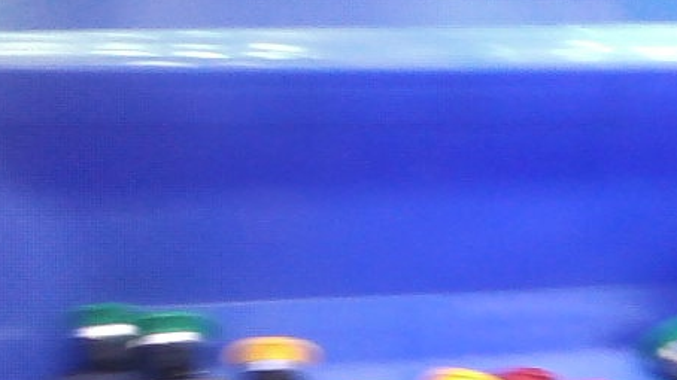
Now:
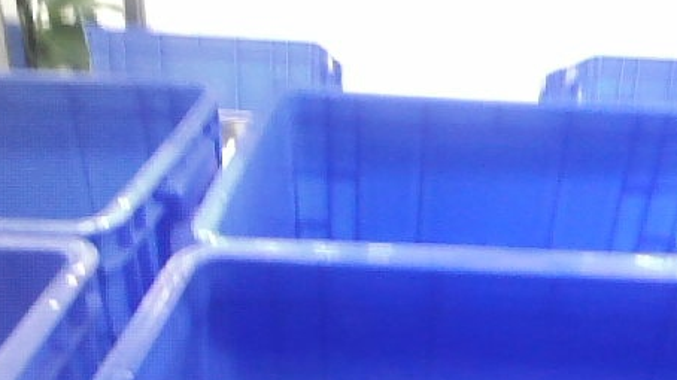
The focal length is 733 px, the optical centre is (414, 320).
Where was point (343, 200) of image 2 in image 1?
out of view
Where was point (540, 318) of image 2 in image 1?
[451, 125]
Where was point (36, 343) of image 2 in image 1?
out of view
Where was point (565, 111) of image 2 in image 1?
out of view
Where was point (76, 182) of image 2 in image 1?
out of view
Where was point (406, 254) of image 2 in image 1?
[260, 43]
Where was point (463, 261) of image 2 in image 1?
[341, 52]
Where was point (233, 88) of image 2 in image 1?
out of view
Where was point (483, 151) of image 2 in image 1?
out of view
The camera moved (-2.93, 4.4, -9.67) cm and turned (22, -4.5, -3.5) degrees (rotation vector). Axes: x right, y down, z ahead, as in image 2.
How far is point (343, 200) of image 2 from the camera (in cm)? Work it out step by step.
In image 1: out of view, so can't triangulate
Depth by eye ≈ 70.4 cm
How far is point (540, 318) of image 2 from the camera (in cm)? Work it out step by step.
In image 1: (451, 125)
Lens distortion: small
With the camera's turn undone = (451, 125) rotated by (-22, 4.5, 3.5) degrees = (511, 415)
Shift in y = 415 - 318 = 97 px
Pixels from centre = 415 - 320 = 95 px
Depth = (focal length * move down - pixels from centre * move ahead) / shift = (733 * 4.4 - 95 * (-9.67)) / 97 = (3225.2 - (-918.65)) / 97 = 4143.85 / 97 = 42.7 cm
